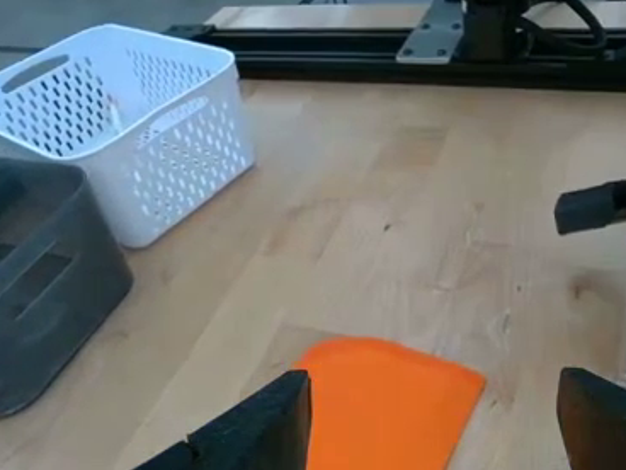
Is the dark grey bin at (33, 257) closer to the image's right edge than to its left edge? no
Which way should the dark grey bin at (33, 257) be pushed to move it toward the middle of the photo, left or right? right
